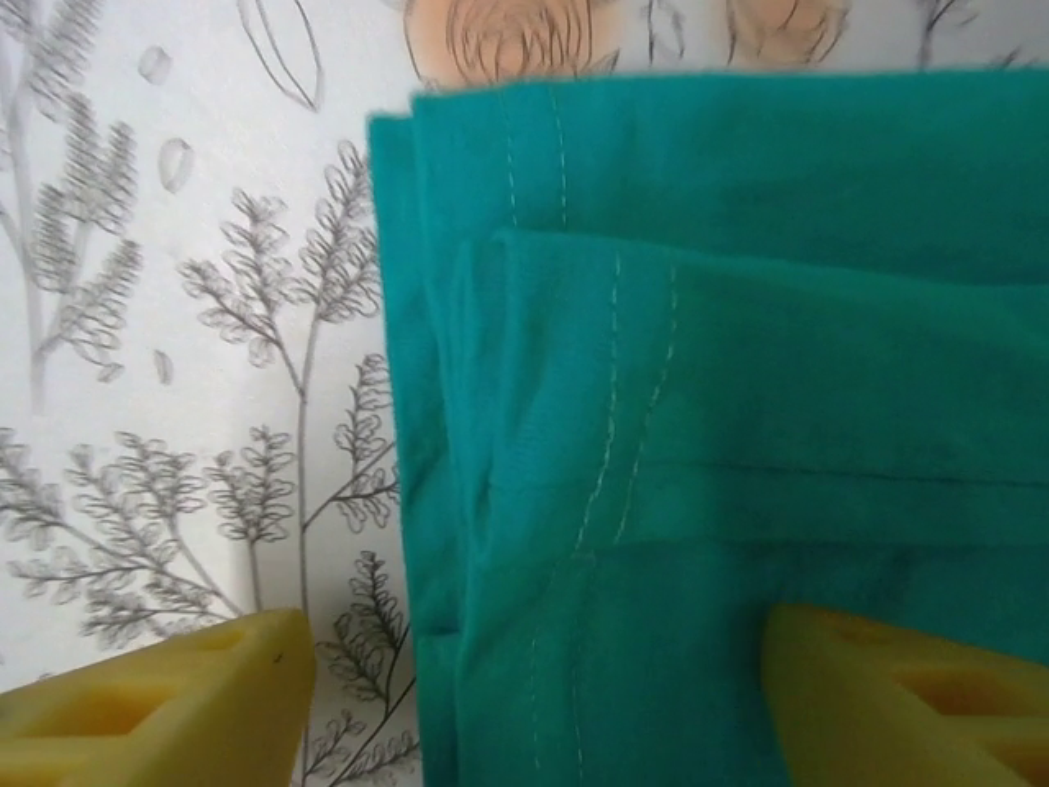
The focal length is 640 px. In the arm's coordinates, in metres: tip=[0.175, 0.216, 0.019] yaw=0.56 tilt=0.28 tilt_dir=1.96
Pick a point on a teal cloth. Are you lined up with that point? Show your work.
Teal cloth: at (843, 386)
Where the gripper would land: (537, 636)
Gap right in the picture ≈ 0.039 m
Gap up in the picture ≈ 0.037 m
Picture right, in the arm's axes = (cos(yaw), sin(yaw)) = (cos(0.56), sin(0.56)) = (0.847, 0.531)
Picture up, in the arm's axes = (-sin(yaw), cos(yaw)) = (-0.531, 0.847)
Move = gap right * picture right + gap up * picture up = 0.039 * (0.847, 0.531) + 0.037 * (-0.531, 0.847) = (0.013, 0.052) m
Target = tip + move = (0.175, 0.216) + (0.013, 0.052) = (0.188, 0.268) m
Length of the move = sqrt(0.013^2 + 0.052^2) = 0.054 m
Lined up (within 0.02 m)? 0.054 >= 0.02, so no
